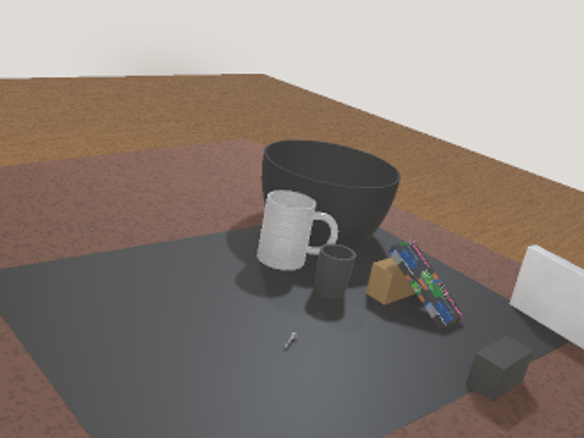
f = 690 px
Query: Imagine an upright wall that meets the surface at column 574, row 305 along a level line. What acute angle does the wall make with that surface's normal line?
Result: 90°
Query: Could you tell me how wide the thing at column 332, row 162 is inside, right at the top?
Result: 8 inches
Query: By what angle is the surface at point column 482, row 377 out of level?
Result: 90°
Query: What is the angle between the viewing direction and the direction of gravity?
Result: 68°
